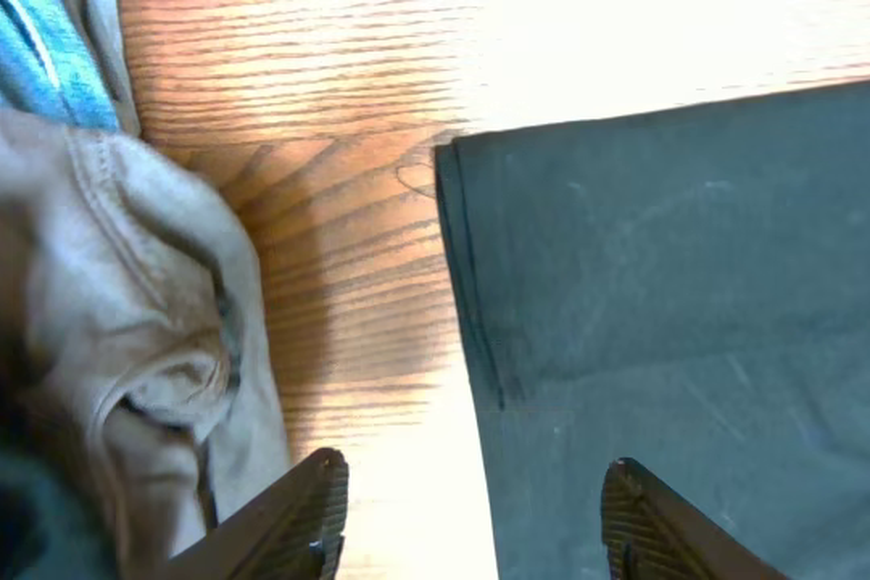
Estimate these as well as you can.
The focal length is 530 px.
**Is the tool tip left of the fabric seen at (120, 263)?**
No.

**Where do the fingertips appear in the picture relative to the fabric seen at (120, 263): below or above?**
Below.

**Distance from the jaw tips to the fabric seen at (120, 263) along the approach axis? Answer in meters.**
Around 0.064 m.

